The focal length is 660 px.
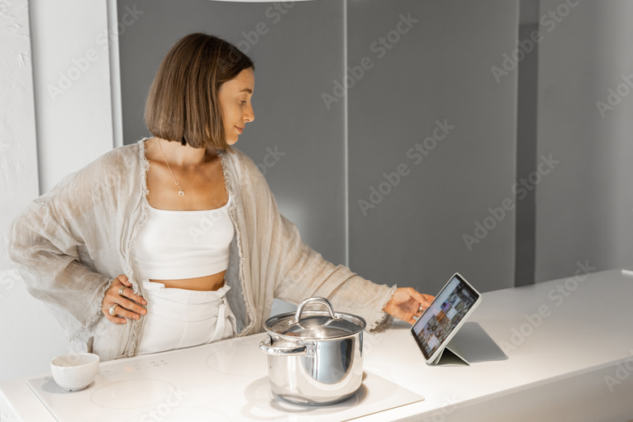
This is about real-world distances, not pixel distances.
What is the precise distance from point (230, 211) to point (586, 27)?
209 centimetres

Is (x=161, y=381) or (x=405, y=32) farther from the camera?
(x=405, y=32)

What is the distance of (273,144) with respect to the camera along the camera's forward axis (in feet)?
11.0

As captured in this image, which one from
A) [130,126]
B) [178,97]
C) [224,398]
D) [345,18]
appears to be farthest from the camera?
[345,18]

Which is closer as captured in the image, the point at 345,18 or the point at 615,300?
the point at 615,300

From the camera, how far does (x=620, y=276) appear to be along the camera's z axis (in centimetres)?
207

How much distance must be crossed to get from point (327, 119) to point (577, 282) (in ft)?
6.09

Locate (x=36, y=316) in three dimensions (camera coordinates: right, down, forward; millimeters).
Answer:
(-1007, 380, 2385)

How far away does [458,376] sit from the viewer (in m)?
1.28

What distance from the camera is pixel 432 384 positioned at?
1243 mm

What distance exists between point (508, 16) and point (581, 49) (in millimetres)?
609

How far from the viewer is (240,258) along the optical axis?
1742 mm

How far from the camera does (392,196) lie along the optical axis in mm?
3781

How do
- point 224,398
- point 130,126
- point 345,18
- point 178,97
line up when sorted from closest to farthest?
point 224,398
point 178,97
point 130,126
point 345,18

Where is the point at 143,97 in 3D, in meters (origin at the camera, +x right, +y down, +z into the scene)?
(-0.75, -0.50, 2.86)

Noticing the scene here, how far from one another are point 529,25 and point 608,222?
110 cm

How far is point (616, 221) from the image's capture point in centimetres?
291

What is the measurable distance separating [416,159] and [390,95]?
395 mm

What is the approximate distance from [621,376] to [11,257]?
138 cm

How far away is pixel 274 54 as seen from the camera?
3311mm

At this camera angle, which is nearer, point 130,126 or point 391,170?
point 130,126

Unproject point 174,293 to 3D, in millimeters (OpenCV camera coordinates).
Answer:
(-350, 204, 1635)

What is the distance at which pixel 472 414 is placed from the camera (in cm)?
118
